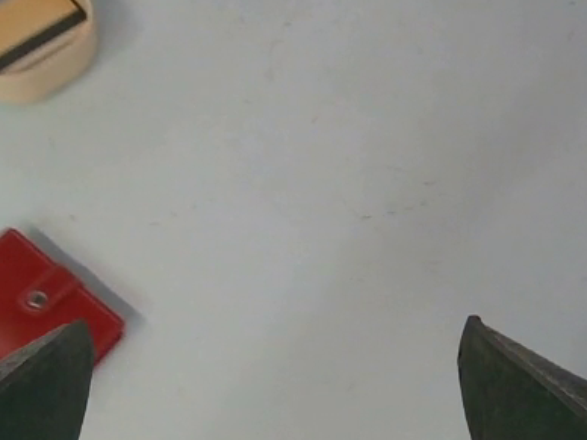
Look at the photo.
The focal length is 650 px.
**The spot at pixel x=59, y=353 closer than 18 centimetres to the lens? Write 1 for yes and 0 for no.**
1

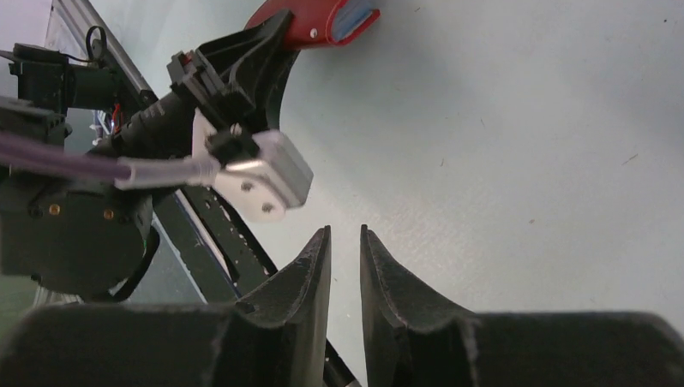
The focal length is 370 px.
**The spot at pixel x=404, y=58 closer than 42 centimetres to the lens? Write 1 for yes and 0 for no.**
1

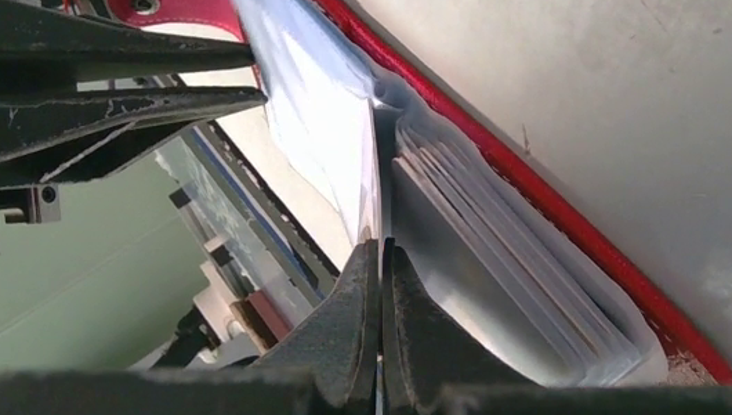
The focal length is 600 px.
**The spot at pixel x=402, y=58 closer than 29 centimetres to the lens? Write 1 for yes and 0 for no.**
1

